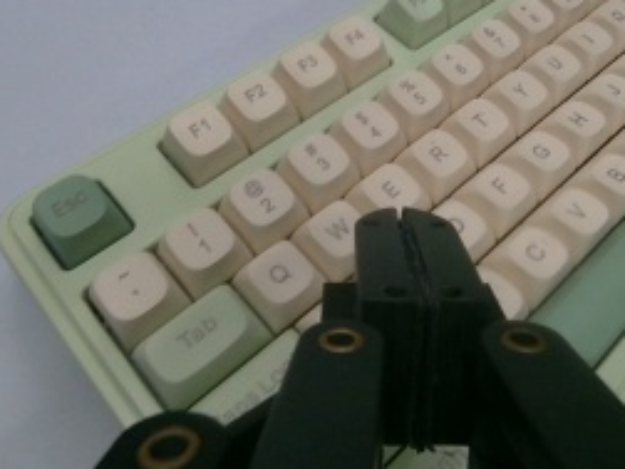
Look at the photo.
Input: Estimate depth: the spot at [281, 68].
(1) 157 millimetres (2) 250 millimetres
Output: 1
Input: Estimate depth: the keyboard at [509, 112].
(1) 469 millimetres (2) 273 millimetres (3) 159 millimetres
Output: 3
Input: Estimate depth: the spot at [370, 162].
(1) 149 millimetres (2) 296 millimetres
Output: 1
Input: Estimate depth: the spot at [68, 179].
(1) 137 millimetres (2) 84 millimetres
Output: 1
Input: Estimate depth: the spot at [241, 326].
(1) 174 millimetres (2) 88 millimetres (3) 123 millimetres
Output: 3
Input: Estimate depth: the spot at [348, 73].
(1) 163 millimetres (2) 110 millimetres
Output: 1
